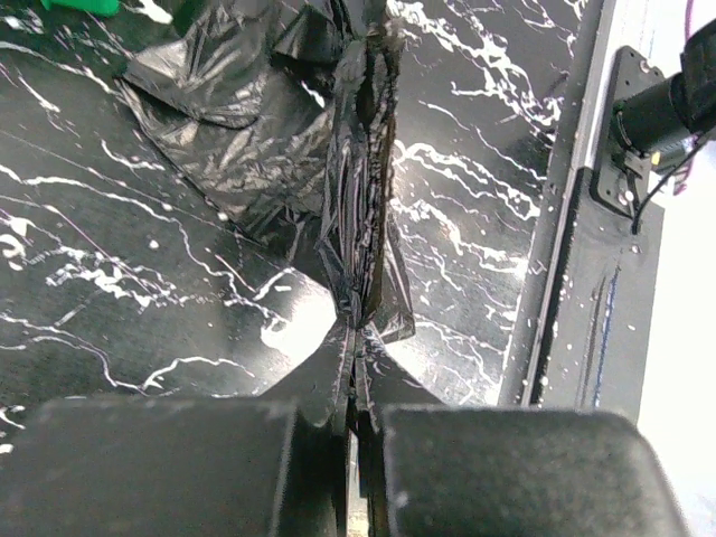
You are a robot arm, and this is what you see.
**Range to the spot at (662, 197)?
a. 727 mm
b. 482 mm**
b.

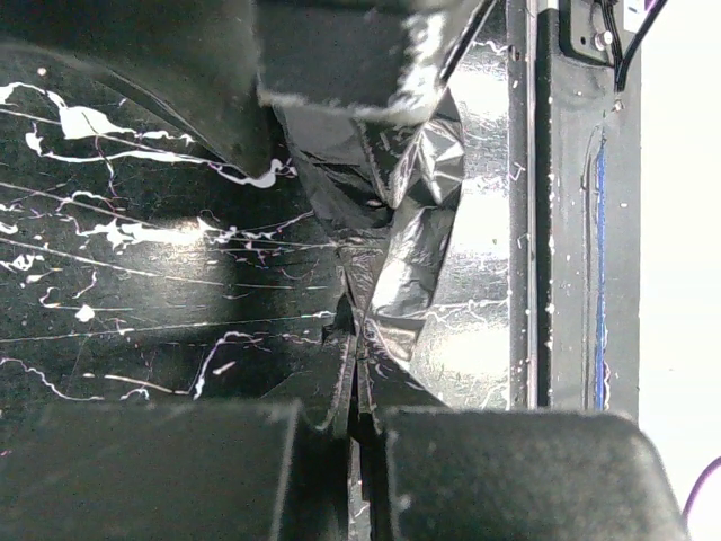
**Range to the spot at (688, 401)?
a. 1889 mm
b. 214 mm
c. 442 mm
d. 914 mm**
c.

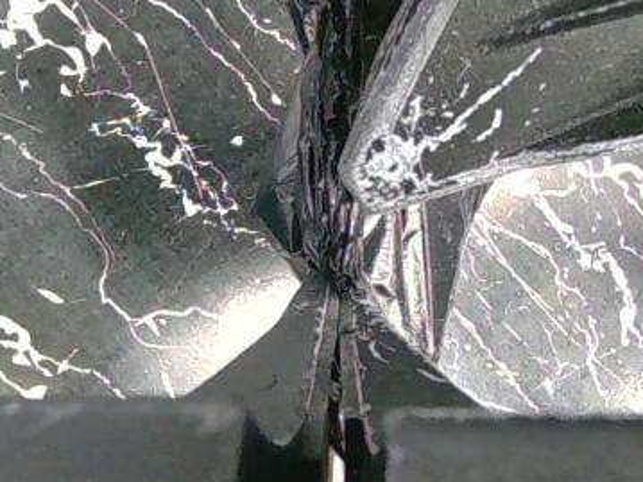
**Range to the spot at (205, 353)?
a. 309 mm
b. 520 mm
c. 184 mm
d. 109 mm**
a.

